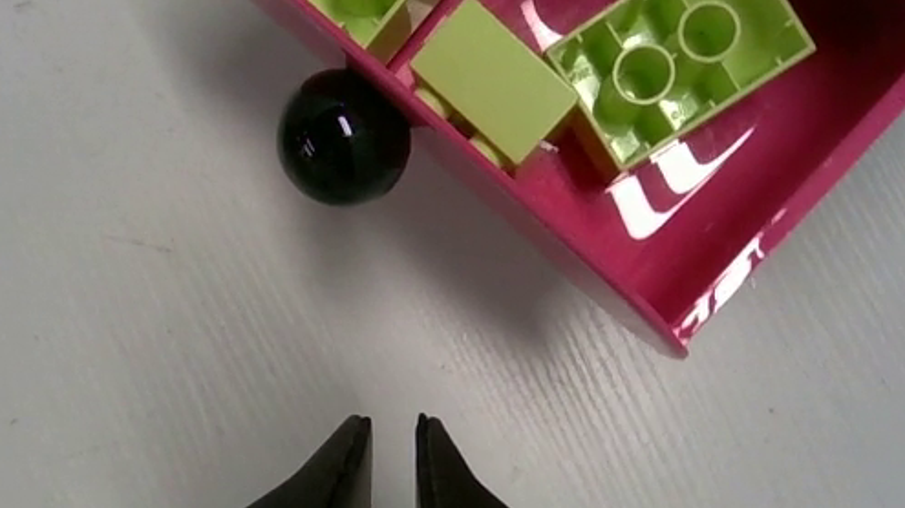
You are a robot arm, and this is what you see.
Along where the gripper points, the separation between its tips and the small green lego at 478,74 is five centimetres.
